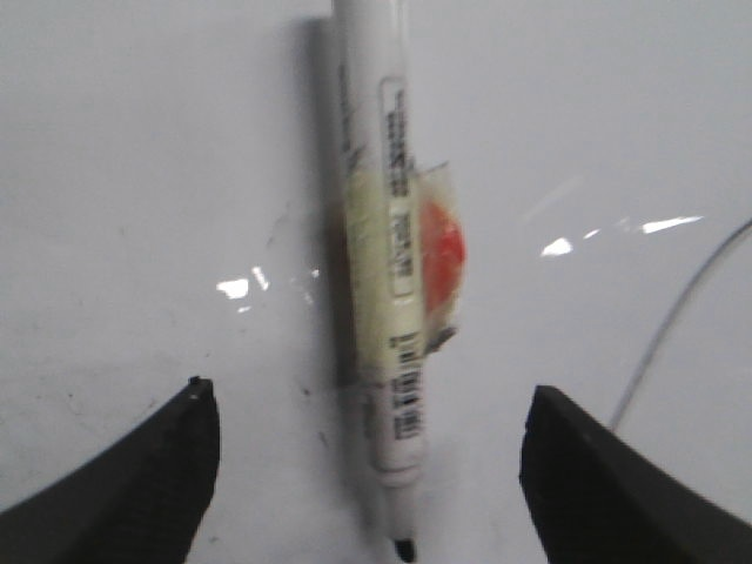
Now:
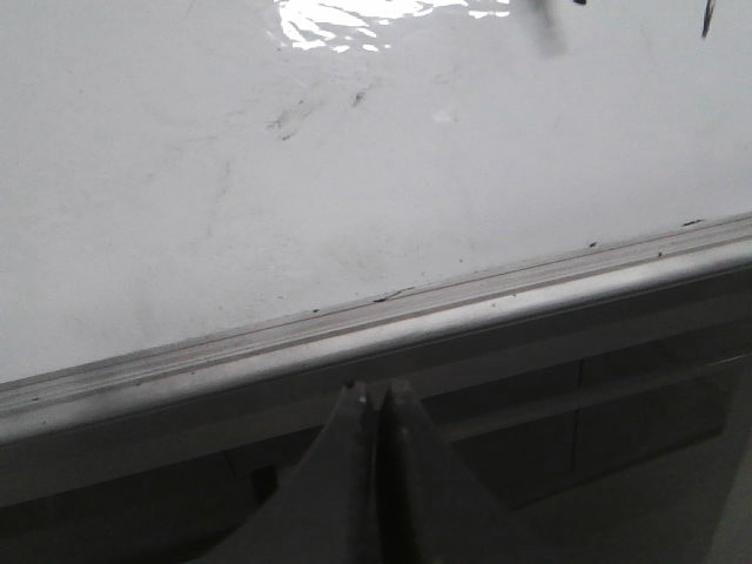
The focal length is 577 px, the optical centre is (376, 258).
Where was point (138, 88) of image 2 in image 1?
out of view
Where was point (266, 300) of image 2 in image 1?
out of view
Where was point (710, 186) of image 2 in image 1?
out of view
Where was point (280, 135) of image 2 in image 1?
out of view
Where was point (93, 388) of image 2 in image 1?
out of view
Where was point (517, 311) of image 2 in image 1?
out of view
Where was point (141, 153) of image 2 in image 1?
out of view
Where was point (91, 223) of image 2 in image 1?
out of view
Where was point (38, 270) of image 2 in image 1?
out of view
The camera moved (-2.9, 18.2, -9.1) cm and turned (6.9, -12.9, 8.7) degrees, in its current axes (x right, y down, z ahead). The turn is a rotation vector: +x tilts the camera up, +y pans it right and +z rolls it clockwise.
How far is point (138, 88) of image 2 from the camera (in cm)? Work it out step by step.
Match in image 1: out of view, so can't triangulate
Depth ≈ 21.5 cm
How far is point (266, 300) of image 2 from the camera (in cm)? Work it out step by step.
Match in image 1: out of view, so can't triangulate
Depth ≈ 21.2 cm
